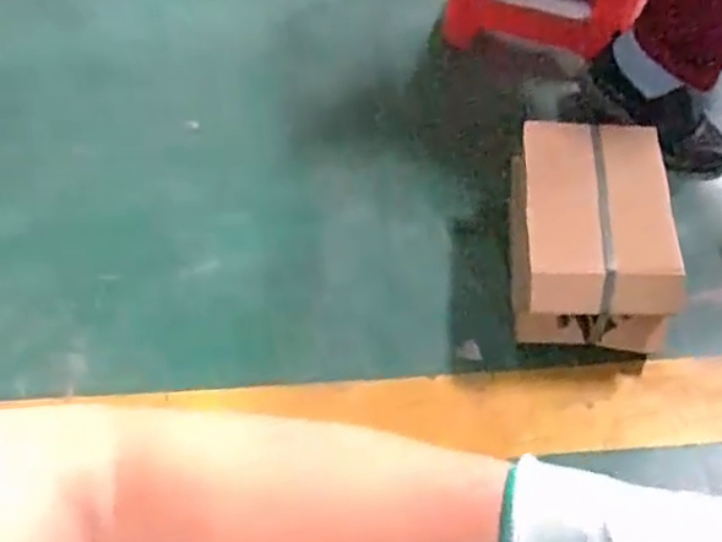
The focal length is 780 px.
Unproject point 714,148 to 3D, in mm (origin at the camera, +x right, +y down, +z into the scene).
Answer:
(499, -173, 1043)

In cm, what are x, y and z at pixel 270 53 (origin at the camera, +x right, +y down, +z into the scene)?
(-15.1, -37.5, 137.0)

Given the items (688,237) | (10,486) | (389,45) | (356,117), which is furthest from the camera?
(389,45)

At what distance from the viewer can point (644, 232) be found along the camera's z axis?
78.8cm

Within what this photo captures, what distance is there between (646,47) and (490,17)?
0.306 metres

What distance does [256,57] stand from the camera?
1374mm

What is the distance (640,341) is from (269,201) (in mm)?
527

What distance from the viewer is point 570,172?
0.838m

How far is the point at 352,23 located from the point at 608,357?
734 millimetres

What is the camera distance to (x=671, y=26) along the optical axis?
0.962 m

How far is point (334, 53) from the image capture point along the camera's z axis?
1331 mm

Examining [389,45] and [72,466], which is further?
[389,45]

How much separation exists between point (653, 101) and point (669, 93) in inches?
1.05

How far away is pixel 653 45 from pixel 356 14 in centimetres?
51.1

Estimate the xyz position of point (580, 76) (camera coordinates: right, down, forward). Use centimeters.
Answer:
(32.0, -28.4, 110.0)

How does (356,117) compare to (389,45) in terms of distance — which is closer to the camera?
(356,117)

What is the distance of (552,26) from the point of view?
118.7 cm

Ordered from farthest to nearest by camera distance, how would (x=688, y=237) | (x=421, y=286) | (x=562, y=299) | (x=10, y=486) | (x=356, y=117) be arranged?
1. (x=356, y=117)
2. (x=688, y=237)
3. (x=421, y=286)
4. (x=562, y=299)
5. (x=10, y=486)

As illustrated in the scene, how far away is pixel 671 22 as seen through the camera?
0.958 meters

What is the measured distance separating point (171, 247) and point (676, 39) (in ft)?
2.325

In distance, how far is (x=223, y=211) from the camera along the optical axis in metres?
1.071

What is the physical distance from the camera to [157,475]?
0.904 feet

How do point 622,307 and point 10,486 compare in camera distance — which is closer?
point 10,486
